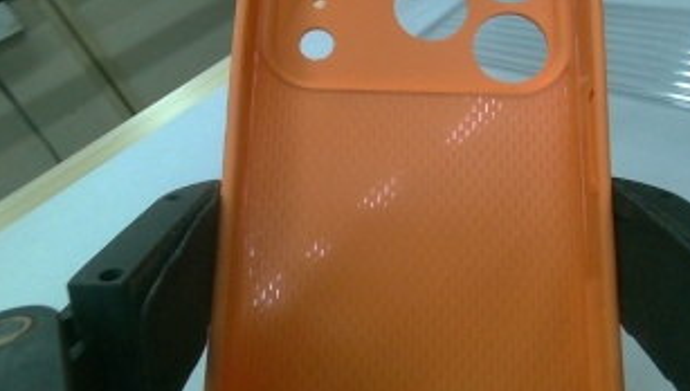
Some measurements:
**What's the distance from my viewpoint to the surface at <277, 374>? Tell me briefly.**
Seen from the camera, the surface at <277, 374> lies at a depth of 8.8 centimetres.

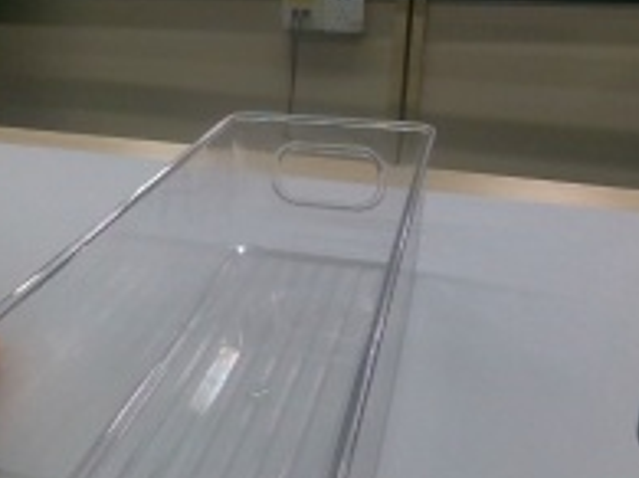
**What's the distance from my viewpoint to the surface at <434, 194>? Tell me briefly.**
Seen from the camera, the surface at <434, 194> lies at a depth of 46.0 centimetres.

